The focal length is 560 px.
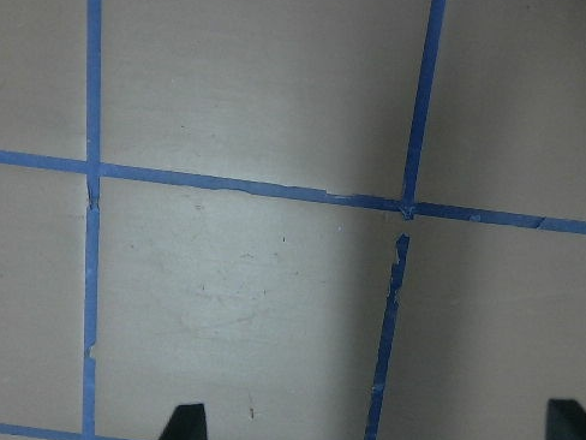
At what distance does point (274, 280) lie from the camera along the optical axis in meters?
0.45

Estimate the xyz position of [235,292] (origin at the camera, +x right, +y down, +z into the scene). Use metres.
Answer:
(-0.045, 0.058, 0.451)

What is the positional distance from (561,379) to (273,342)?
24.1cm

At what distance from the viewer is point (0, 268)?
460mm

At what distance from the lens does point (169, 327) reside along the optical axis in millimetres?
463

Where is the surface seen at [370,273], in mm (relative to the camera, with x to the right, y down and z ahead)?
(61, 42, 438)

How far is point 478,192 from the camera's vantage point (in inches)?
16.35

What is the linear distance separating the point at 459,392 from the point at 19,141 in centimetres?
40.1

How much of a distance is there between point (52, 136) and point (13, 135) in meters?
0.03

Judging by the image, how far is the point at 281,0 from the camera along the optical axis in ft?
1.28

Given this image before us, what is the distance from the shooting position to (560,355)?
445 mm

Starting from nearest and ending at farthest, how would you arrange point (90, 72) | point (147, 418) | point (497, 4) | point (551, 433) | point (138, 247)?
1. point (551, 433)
2. point (497, 4)
3. point (90, 72)
4. point (138, 247)
5. point (147, 418)

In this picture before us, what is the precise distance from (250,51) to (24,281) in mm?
259

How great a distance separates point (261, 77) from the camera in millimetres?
405

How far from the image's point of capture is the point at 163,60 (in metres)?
0.41

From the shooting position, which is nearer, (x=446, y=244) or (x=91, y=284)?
(x=446, y=244)

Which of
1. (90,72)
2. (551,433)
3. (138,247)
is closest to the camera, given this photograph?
(551,433)

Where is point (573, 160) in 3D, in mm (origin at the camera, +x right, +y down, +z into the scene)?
(209, -44, 403)

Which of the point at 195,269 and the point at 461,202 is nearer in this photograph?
the point at 461,202

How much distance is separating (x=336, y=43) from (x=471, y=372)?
284 millimetres

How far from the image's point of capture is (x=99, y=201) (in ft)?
1.44

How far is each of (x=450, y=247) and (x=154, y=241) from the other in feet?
0.76
